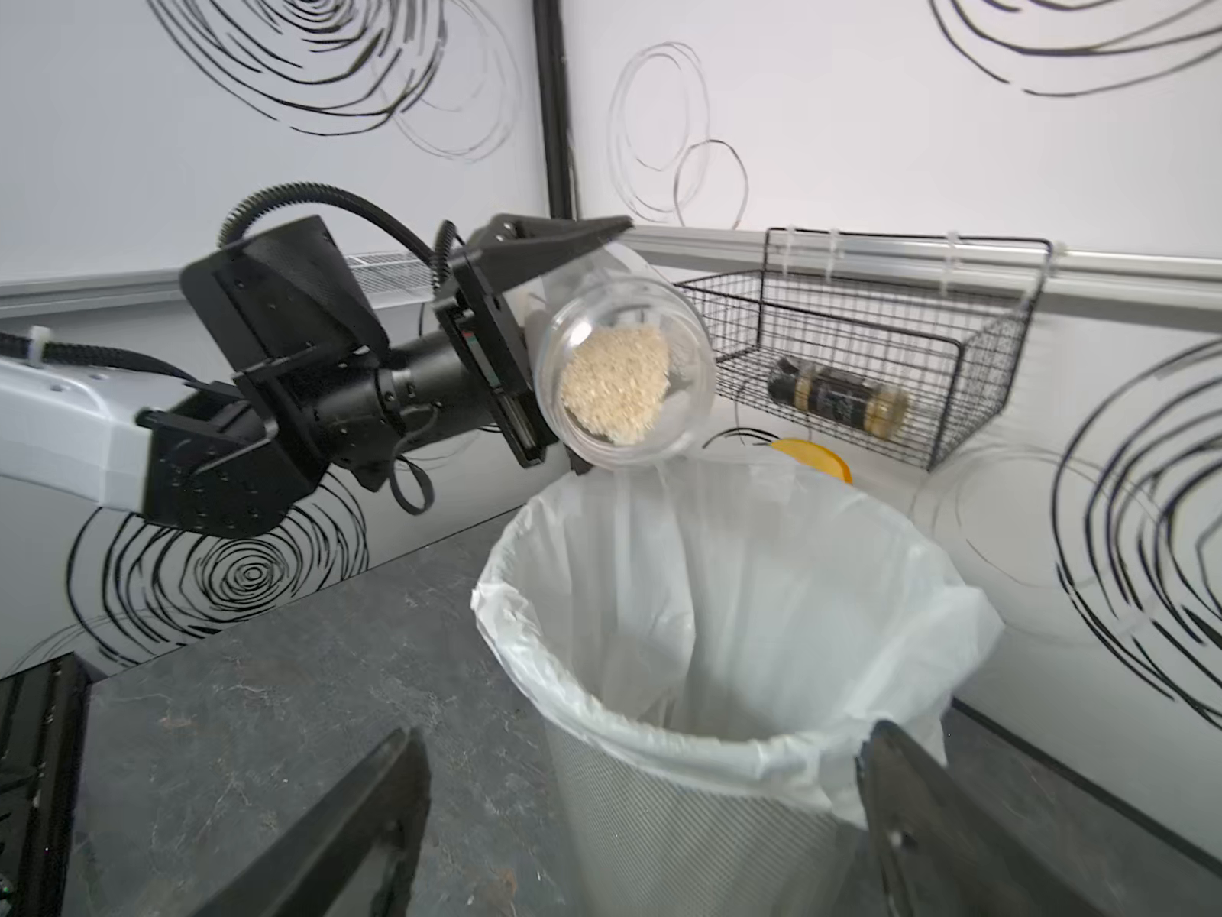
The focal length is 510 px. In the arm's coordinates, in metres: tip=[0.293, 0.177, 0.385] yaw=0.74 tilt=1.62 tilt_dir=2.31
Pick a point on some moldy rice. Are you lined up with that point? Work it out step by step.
Moldy rice: pixel (615, 385)
Where the gripper would land, going straight down: below the picture
Offset right in the picture ≈ -0.016 m
Offset up in the picture ≈ 0.151 m
Picture right, in the arm's axes = (cos(yaw), sin(yaw)) = (cos(0.74), sin(0.74)) = (0.738, 0.674)
Picture up, in the arm's axes = (-sin(yaw), cos(yaw)) = (-0.674, 0.738)
Move = offset right · picture right + offset up · picture up = -0.016 · (0.738, 0.674) + 0.151 · (-0.674, 0.738) = (-0.114, 0.101) m
New position = tip + move = (0.293, 0.177) + (-0.114, 0.101) = (0.179, 0.278) m
Distance to move = √((-0.114)² + 0.101²) = 0.152 m
Lined up (within 0.02 m)? 0.152 ≥ 0.02, so no
